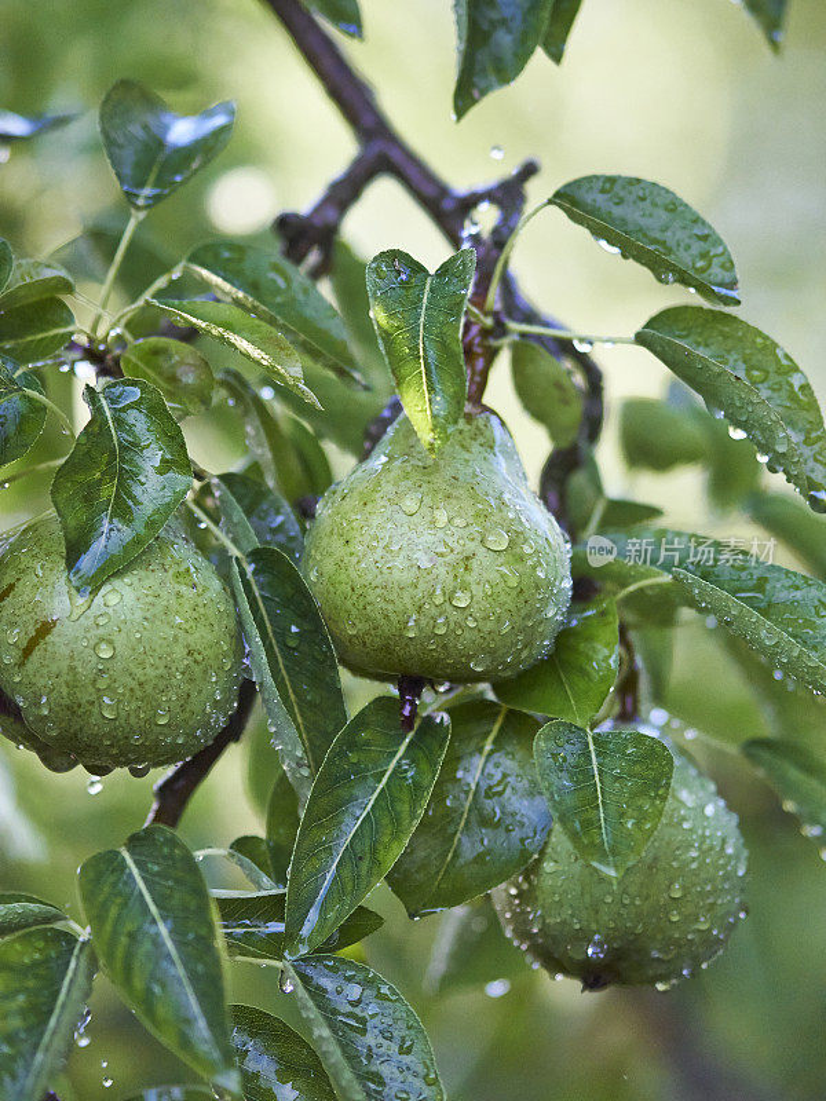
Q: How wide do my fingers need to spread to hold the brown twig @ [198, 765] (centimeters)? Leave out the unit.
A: 0.7
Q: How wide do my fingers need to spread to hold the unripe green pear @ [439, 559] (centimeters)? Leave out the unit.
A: 6.7
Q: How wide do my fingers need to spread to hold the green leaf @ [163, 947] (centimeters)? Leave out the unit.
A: 2.7
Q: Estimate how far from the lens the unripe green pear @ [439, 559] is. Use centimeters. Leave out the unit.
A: 45.0
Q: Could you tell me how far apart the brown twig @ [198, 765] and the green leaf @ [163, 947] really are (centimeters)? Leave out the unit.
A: 11.6
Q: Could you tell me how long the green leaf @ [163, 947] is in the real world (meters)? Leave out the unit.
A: 0.060
